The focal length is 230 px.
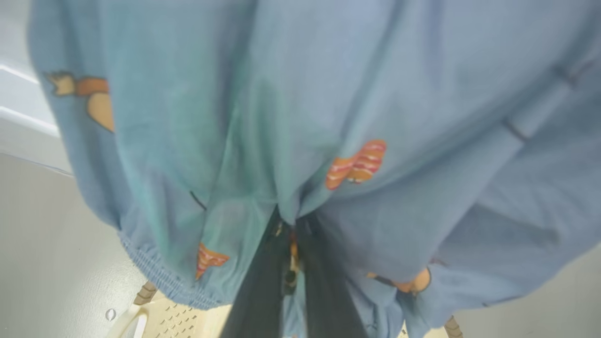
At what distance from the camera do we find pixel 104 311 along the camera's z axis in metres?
0.294

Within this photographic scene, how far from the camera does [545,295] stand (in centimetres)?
33.2

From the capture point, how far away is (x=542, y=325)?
32.0cm

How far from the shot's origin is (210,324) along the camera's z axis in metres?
0.290

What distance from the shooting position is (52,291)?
296 millimetres

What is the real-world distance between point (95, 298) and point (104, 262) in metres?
0.048

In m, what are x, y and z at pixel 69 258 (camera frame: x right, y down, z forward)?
(-0.330, 0.135, 0.311)

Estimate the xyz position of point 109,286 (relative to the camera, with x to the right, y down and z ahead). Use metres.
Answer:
(-0.263, 0.169, 0.305)

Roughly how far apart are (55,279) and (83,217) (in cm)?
9.1

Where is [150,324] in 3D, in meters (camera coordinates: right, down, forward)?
(-0.131, 0.142, 0.195)

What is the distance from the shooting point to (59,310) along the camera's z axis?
29.0 cm

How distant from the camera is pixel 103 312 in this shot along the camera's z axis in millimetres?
294

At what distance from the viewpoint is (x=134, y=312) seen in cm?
17.2

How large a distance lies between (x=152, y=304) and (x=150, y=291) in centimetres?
2.0

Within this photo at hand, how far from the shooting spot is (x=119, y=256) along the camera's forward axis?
318 mm
